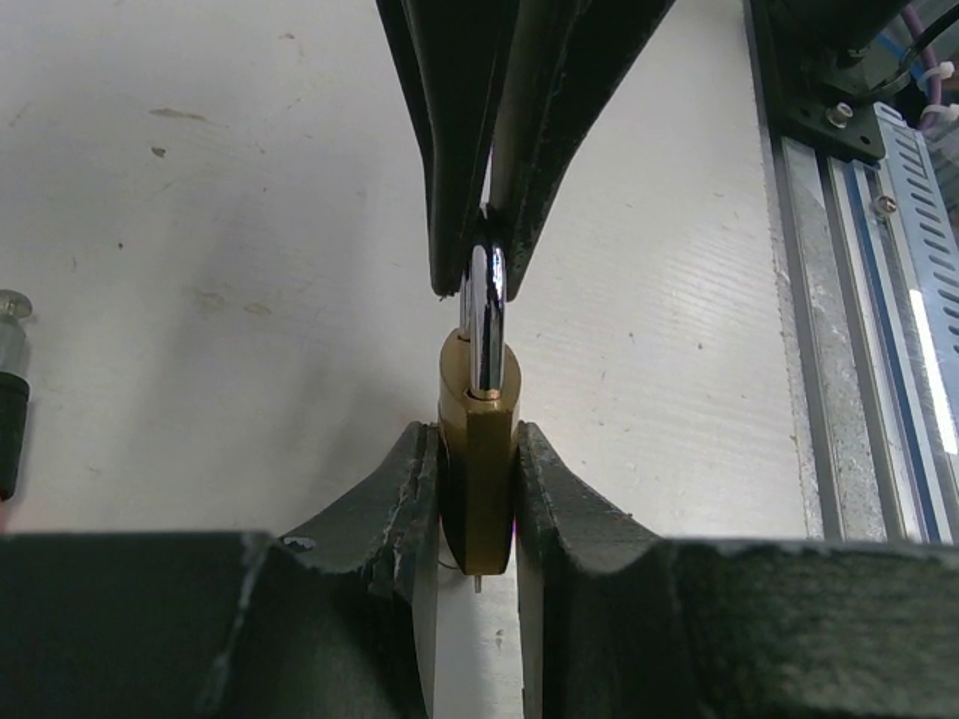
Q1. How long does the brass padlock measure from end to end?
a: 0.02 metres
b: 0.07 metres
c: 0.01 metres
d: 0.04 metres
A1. b

